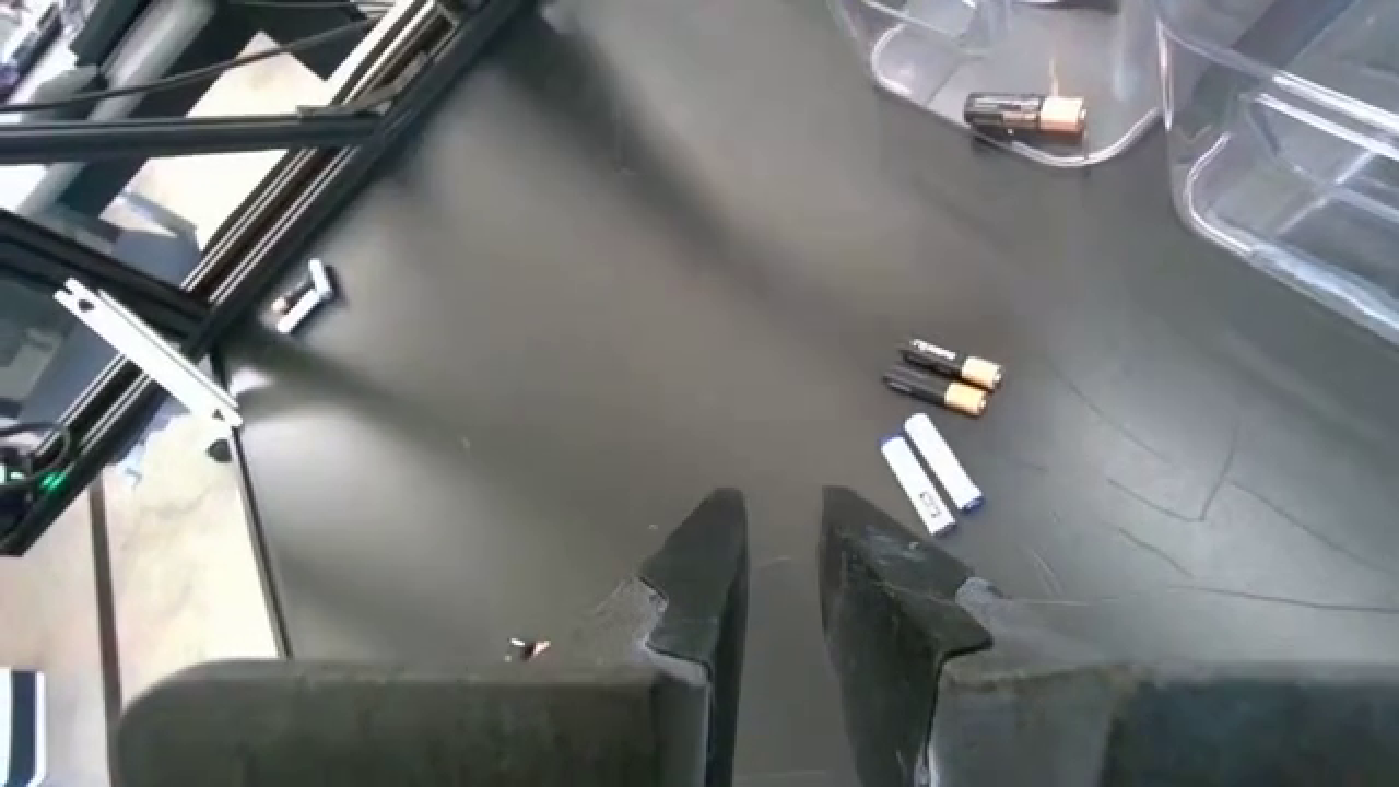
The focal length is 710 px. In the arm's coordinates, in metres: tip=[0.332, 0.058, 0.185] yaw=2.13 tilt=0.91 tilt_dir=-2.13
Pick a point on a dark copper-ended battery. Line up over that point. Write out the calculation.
Dark copper-ended battery: pixel (1028, 114)
Where the gripper would land: (995, 637)
Error right in the picture ≈ 0.052 m
Error up in the picture ≈ 0.213 m
Picture right, in the arm's axes = (cos(yaw), sin(yaw)) = (cos(2.13), sin(2.13)) = (-0.531, 0.848)
Picture up, in the arm's axes = (-sin(yaw), cos(yaw)) = (-0.848, -0.531)
Move = error right × picture right + error up × picture up = 0.052 × (-0.531, 0.848) + 0.213 × (-0.848, -0.531) = (-0.208, -0.069) m
New position = tip + move = (0.332, 0.058) + (-0.208, -0.069) = (0.124, -0.011) m
Distance to move = √((-0.208)² + (-0.069)²) = 0.219 m
Lined up before moving (within 0.02 m)? 0.219 ≥ 0.02, so no
